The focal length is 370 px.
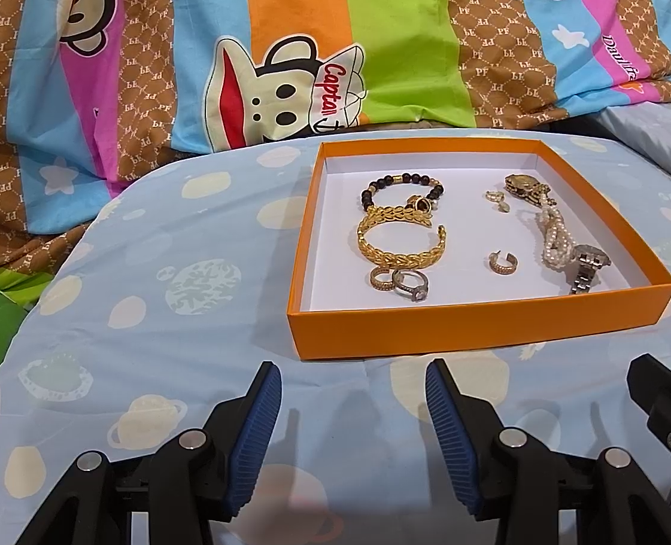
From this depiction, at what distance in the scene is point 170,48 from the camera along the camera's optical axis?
0.413 meters

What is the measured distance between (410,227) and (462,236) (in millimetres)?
37

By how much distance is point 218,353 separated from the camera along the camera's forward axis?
0.184m

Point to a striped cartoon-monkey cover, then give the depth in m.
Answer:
(292, 3), 0.392 m

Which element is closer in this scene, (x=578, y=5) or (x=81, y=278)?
(x=81, y=278)

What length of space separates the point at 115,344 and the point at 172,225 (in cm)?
12.9

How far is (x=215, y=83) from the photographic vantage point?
1.348ft

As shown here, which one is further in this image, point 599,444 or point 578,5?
point 578,5

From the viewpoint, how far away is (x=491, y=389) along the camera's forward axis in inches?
5.87

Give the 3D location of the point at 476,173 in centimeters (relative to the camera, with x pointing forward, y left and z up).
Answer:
(30.7, -12.7, 8.9)

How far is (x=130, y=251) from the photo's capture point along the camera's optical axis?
271 millimetres

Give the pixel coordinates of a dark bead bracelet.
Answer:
(402, 186)

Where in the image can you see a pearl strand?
[552,239]

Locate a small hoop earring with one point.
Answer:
[502,262]

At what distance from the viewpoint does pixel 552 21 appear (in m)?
0.410

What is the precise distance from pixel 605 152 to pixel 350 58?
0.345 m

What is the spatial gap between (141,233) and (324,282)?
18.4 cm

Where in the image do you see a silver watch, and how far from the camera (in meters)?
(586,265), 0.178 meters

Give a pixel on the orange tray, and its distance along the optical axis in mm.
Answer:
(476, 323), 154 mm

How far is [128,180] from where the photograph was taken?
458mm

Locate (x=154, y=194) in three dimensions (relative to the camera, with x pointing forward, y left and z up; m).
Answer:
(0.350, 0.192, 0.082)

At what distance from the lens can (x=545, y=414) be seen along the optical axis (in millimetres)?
134
